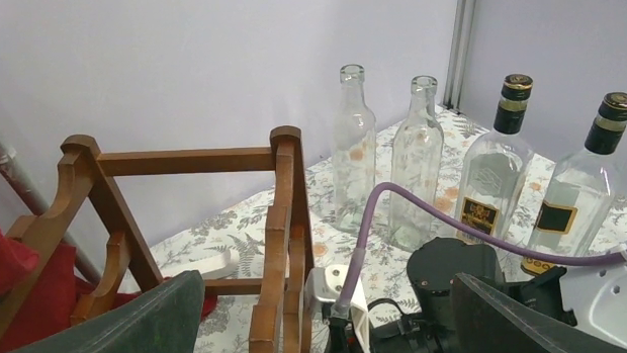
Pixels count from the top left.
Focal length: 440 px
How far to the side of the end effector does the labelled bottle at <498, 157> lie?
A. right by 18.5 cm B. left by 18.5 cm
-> A.
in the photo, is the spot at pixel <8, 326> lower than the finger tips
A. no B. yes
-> B.
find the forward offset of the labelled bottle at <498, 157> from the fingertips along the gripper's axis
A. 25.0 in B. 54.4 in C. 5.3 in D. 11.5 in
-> D.
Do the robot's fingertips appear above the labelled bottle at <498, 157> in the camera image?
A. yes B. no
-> B.
